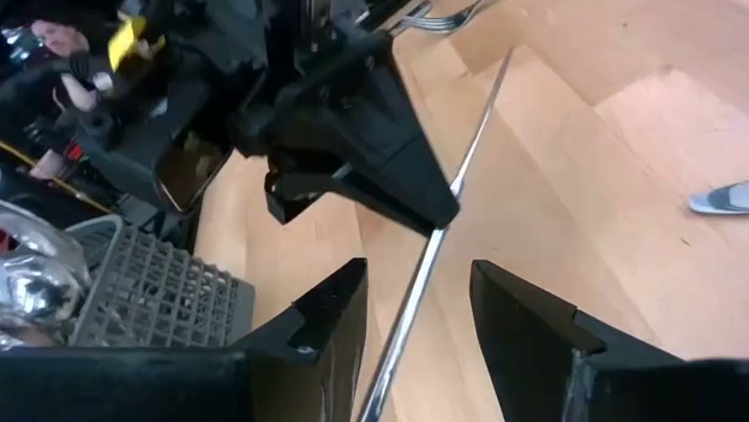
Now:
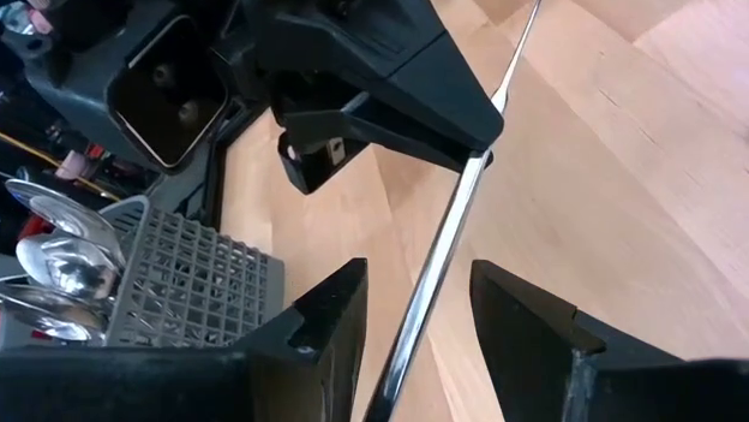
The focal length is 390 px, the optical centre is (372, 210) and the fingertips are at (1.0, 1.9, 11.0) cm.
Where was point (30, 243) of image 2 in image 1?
out of view
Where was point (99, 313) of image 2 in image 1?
[57, 333]
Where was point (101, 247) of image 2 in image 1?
[68, 266]
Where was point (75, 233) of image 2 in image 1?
[40, 251]
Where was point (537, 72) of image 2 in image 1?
[507, 126]
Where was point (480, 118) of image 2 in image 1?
[443, 205]
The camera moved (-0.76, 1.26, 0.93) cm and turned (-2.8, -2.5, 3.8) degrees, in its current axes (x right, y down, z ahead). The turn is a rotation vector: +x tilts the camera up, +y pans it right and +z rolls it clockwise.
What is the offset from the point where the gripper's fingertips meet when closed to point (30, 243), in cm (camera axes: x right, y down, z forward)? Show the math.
In image 1: out of view, so can't triangulate
Estimated depth ≈ 23.4 cm
Right of the camera ≈ -20.8 cm
Down from the camera ≈ 2.0 cm
From the fingertips = (right, down, depth) − fingertips = (-20.8, 2.0, 23.4) − (1.0, 1.9, 11.0) = (-21.8, 0.1, 12.4) cm
Would the fingertips close on that exact spot? no
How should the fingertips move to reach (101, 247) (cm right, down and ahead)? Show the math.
In image 1: (68, 266)
Lens distortion: small, but there's too little parallax to triangulate reliably
Estimated depth ≈ 23.9 cm
Right of the camera ≈ -16.8 cm
Down from the camera ≈ 2.2 cm
From the fingertips = (right, down, depth) − fingertips = (-16.8, 2.2, 23.9) − (1.0, 1.9, 11.0) = (-17.8, 0.3, 12.9) cm
Would the fingertips close on that exact spot? no
